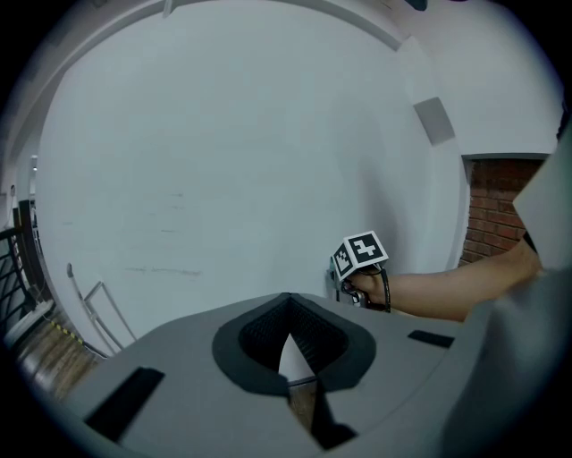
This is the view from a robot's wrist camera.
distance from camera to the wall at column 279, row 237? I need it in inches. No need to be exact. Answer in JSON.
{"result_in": 13}
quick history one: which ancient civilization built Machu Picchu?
The Inca
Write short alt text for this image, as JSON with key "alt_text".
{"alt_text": "Fisheye view of a large white wall, with a person's arm reaching in from the right beside a cube printed with black and white markers."}
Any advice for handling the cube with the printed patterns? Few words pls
Keep the printed markers clean and uncovered.
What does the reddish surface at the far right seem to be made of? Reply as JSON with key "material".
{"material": "brick"}
